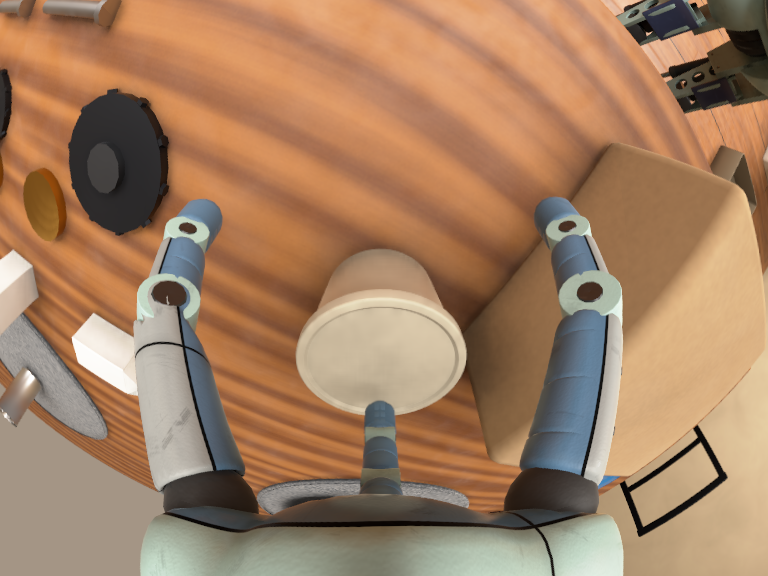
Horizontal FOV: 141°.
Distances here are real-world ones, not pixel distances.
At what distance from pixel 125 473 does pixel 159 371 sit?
1061 mm

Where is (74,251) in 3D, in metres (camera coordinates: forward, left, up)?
(0.213, 0.331, 0.039)

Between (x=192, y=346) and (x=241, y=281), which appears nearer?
(x=192, y=346)

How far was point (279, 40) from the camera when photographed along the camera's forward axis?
14.5 centimetres

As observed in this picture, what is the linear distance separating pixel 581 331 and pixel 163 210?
274 millimetres

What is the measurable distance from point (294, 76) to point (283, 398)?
31.2 cm

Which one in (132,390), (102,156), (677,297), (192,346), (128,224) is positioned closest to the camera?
(192,346)

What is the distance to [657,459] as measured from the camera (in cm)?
157.3

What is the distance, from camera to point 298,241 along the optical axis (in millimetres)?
223

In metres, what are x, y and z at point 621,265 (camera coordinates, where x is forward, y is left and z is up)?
(0.138, -0.132, 0.013)

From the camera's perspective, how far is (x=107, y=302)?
249mm

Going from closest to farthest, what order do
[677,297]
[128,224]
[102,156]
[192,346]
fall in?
[192,346] → [677,297] → [102,156] → [128,224]

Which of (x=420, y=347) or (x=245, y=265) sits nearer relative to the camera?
(x=420, y=347)

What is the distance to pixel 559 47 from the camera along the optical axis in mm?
144

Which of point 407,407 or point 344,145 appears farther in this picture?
point 407,407

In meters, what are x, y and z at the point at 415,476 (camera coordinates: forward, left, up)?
(0.449, -0.052, -0.312)

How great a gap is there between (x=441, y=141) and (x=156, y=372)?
196 millimetres

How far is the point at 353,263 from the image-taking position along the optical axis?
0.697 ft

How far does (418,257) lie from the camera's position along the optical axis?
0.23 m

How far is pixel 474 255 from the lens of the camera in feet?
0.76

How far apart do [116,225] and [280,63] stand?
0.19m

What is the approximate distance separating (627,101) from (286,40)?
0.25 metres

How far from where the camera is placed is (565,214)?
0.312ft
